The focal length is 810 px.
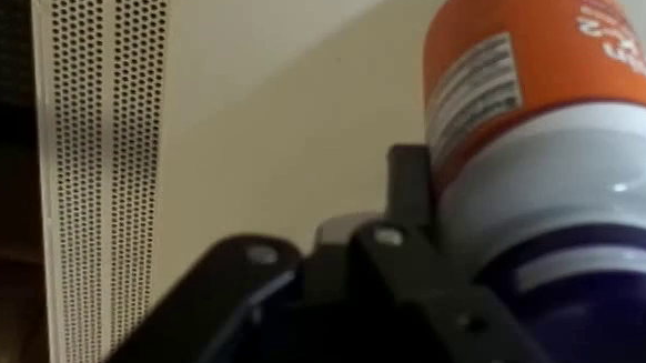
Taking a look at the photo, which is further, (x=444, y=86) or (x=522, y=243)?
(x=444, y=86)

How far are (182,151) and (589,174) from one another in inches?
5.64

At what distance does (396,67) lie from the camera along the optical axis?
219 mm

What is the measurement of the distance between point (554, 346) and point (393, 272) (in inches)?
1.10

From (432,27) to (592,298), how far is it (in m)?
0.094

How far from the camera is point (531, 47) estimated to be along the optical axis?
15.5cm

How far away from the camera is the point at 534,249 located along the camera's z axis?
0.125 m

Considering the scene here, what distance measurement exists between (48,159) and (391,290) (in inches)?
16.11

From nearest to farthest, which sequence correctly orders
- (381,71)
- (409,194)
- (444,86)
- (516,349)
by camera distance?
(516,349), (409,194), (444,86), (381,71)

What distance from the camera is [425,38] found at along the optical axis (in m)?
0.198

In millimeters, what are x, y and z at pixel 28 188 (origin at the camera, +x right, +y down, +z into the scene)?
(-421, 6, 1239)

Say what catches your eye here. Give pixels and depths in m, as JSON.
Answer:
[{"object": "dark purple lid", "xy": [628, 308], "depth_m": 0.115}, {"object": "orange label", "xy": [563, 36], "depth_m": 0.155}]

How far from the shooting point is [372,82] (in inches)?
8.77

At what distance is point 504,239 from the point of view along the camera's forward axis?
5.14 inches

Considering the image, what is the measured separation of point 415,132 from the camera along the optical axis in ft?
0.765

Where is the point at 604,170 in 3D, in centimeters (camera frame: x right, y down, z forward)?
(4.6, -0.2, 12.9)

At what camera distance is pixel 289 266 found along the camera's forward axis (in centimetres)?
11.6
